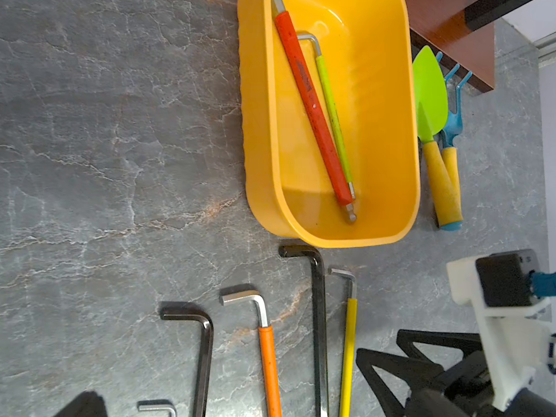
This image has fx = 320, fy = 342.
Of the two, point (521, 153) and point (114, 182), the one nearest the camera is point (114, 182).
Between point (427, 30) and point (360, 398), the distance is 16 in.
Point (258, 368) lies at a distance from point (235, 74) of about 9 in.
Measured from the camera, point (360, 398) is 13 in away.
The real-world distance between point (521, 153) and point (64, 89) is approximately 28 in.
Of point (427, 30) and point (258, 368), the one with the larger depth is point (427, 30).
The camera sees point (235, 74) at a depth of 11 in.
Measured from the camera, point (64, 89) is 8 in away.
